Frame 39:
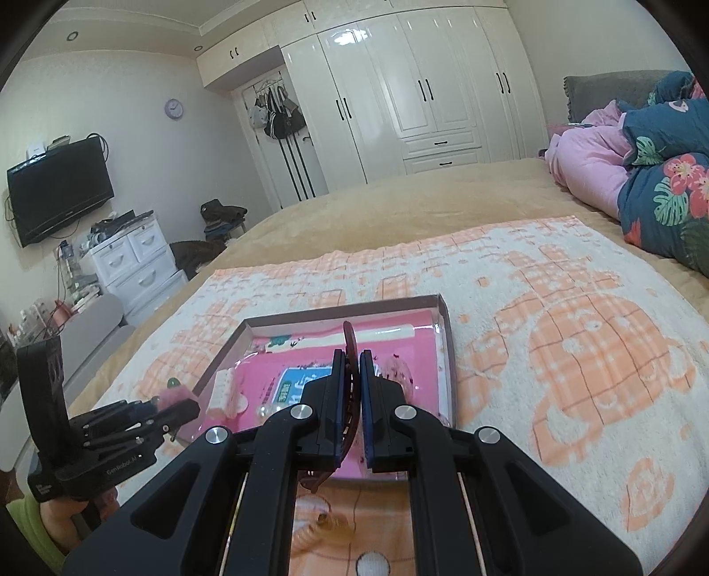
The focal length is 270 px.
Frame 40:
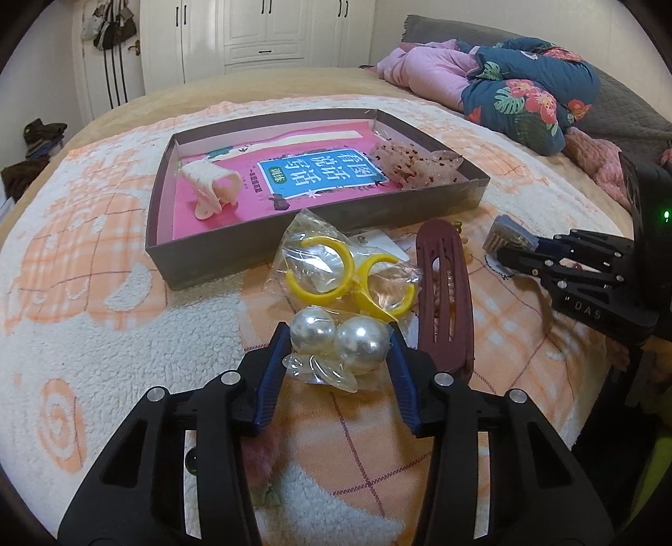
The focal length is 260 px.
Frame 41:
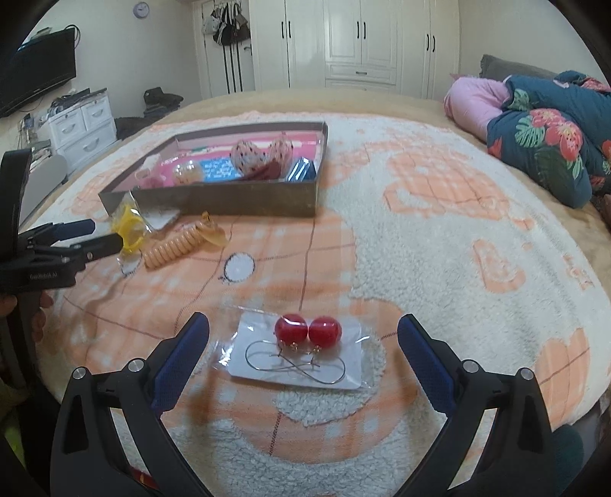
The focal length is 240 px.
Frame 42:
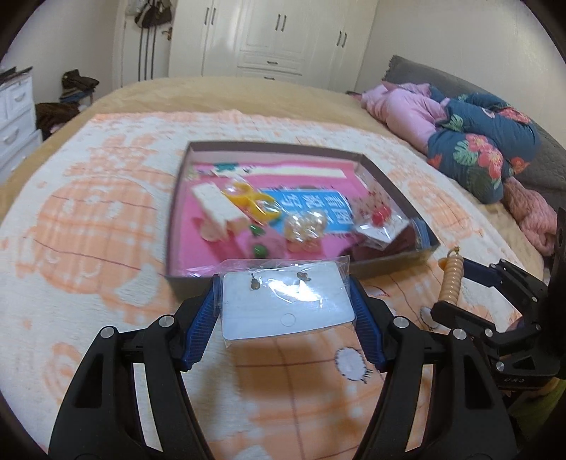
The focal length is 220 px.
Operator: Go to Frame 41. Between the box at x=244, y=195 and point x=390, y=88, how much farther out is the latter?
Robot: Point x=390, y=88 sits 1.79 meters further back.
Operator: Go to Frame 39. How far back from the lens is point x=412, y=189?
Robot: That's 1.10 meters.
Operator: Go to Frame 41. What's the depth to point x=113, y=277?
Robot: Depth: 0.16 meters.
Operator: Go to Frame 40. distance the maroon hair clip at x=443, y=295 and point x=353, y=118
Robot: It comes to 0.31 meters.
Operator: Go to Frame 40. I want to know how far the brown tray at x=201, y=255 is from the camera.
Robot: Its depth is about 0.14 meters.
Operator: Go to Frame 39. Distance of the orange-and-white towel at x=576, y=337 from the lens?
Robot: 0.22 meters.
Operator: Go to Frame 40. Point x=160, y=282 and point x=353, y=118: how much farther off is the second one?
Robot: That's about 0.19 meters.
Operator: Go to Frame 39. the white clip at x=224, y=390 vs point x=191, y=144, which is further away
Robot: Point x=191, y=144 is further away.
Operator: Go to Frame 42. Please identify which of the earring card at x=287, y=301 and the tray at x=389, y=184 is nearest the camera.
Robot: That's the earring card.
